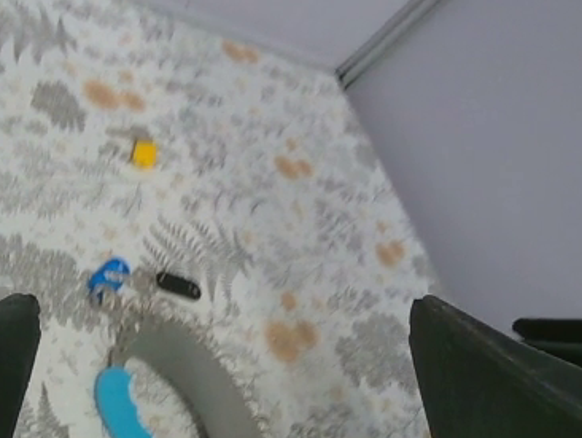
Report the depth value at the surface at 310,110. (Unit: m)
0.933
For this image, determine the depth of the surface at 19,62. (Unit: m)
0.571
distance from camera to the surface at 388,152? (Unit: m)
1.051
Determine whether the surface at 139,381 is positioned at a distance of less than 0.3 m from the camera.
no
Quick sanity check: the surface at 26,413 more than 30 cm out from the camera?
yes
